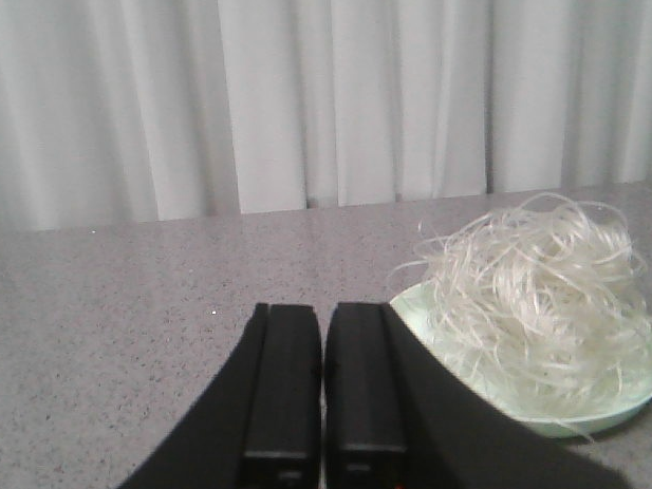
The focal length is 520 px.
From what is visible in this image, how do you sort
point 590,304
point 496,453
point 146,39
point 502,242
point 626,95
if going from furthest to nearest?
point 626,95
point 146,39
point 502,242
point 590,304
point 496,453

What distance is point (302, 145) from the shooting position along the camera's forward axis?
72.1 cm

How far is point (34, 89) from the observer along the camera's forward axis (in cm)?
67.9

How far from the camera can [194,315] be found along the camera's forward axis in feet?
1.553

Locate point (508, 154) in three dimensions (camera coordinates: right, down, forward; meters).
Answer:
(0.254, -0.125, 0.719)

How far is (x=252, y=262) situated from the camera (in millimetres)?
577

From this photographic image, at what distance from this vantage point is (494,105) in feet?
2.337

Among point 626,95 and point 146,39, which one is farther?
point 626,95

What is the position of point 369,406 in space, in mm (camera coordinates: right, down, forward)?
(7, 26, 84)

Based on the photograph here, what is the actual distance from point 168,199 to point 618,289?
0.582 m

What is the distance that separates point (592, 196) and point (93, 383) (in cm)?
65.2

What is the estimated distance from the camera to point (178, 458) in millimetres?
66

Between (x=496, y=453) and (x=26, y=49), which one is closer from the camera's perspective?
(x=496, y=453)

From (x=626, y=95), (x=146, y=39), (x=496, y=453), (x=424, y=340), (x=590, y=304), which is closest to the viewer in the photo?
(x=496, y=453)

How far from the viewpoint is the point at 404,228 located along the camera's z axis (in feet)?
2.101

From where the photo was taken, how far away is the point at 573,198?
0.710 meters

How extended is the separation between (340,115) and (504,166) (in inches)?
9.57

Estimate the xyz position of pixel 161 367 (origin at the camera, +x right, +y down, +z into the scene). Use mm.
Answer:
(-125, 93, 401)

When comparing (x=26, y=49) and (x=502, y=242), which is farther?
(x=26, y=49)

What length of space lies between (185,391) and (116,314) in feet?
0.508

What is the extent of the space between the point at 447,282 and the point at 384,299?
0.101m

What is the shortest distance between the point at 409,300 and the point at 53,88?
56.1 cm

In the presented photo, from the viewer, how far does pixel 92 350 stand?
0.431 metres
